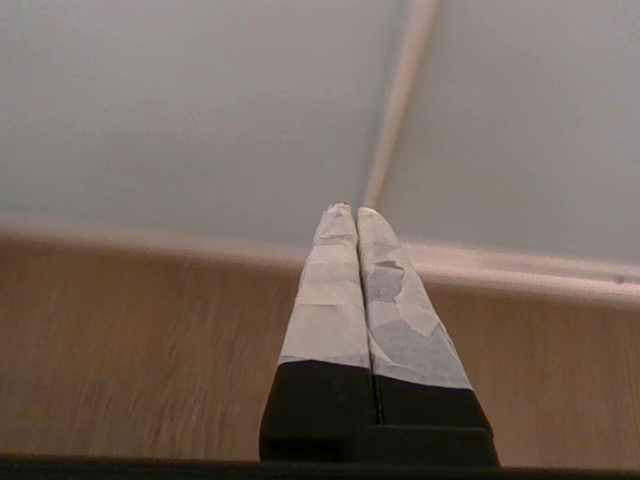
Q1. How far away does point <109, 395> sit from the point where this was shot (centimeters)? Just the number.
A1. 75.3

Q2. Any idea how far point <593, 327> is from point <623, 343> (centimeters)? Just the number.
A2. 6.0

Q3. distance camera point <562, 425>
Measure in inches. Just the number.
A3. 30.0

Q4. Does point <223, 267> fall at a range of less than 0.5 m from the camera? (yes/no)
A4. no

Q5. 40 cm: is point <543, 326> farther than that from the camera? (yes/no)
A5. yes

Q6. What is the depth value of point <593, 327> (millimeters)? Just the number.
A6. 828

